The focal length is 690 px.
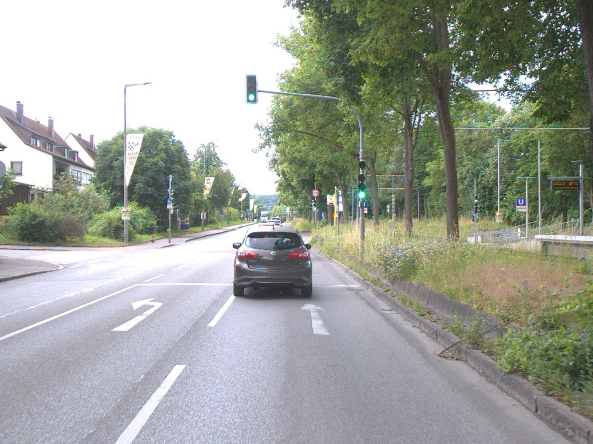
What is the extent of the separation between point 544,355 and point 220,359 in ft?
12.0

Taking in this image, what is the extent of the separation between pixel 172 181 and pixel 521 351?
50417 millimetres

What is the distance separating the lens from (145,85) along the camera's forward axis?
4933cm

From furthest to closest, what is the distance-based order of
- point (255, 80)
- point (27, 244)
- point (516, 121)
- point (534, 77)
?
point (516, 121) → point (27, 244) → point (255, 80) → point (534, 77)

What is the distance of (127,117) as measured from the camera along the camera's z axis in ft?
162

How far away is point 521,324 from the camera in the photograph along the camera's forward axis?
314 inches

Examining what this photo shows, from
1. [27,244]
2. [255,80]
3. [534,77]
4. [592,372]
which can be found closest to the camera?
[592,372]

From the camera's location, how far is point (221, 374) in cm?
727

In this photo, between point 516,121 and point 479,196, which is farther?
point 479,196

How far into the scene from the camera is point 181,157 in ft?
217

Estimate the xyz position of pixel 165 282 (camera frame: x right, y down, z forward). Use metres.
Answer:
(-3.69, 1.62, 19.40)

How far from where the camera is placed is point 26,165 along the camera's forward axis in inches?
2522

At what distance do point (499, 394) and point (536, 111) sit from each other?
28.5 ft

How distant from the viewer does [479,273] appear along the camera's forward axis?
11011 millimetres

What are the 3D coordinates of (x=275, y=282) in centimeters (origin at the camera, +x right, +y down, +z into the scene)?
(-45, 120, 1439)

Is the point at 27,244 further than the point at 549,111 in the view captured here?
Yes

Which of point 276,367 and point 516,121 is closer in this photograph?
point 276,367

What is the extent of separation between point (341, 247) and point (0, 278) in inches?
629

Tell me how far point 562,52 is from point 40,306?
11.2 m

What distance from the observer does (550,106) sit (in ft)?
46.3

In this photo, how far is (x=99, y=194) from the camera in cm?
6432

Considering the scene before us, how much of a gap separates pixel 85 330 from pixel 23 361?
93.4 inches

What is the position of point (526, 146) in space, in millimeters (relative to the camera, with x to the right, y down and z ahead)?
(20570, -6460, 61338)
